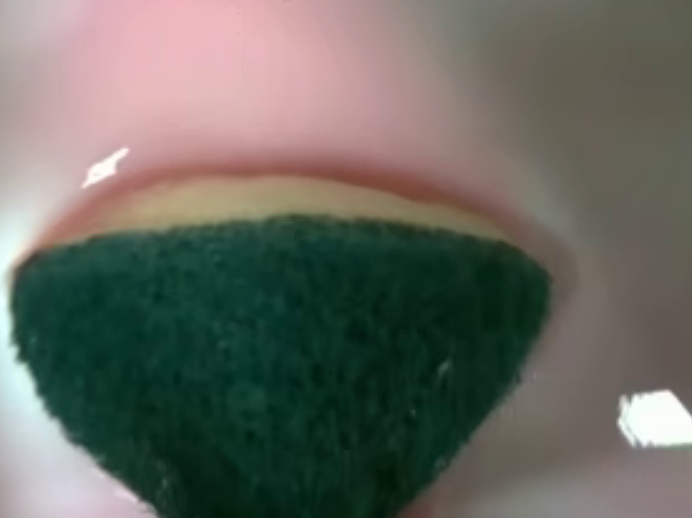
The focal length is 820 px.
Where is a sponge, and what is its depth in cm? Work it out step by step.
Pixel: (280, 323)
Endpoints: (81, 220), (435, 479)
Span in pixels = sqrt((435 - 81)**2 + (479 - 220)**2) = 439 px
Physical span ~ 4.1 cm
Depth = focal length * physical span / span in pixels = 820 * 4.1 / 439 = 7.7 cm
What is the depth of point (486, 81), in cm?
7.7
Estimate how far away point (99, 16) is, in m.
0.07
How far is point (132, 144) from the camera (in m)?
0.08
